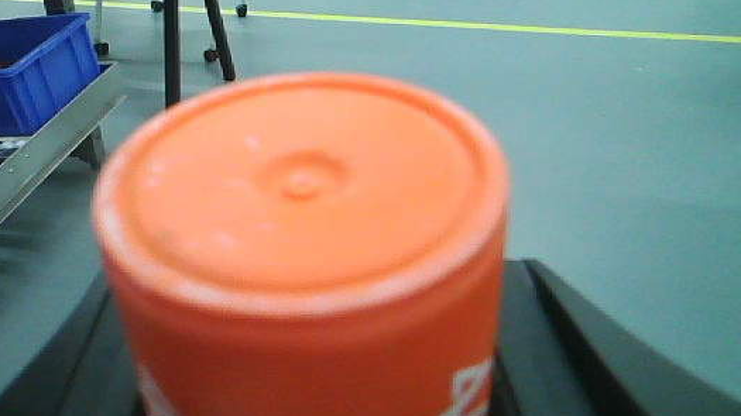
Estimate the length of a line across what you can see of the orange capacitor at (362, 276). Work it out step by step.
Physical span ≈ 4.2 cm
Opposite edges: (107, 276), (501, 276)
Span in pixels = 501 - 107 = 394 px
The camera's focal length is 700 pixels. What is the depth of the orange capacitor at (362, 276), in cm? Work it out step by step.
Distance from the camera = focal length · physical span / span in pixels = 700 · 4.2 / 394 = 7.5 cm
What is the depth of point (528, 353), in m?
0.09
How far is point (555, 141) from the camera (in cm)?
211.1
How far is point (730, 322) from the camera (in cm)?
147.1
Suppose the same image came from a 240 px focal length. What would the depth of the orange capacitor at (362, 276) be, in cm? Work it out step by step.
Distance from the camera = focal length · physical span / span in pixels = 240 · 4.2 / 394 = 2.6 cm
